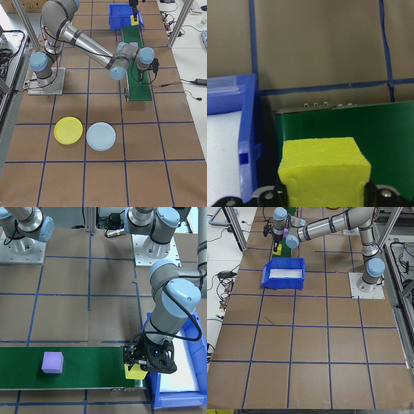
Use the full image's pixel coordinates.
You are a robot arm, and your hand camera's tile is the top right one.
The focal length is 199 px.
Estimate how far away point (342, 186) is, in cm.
12.5
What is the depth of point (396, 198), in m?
0.10
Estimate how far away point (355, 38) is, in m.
0.36
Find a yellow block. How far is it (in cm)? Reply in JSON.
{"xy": [324, 170], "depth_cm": 12.4}
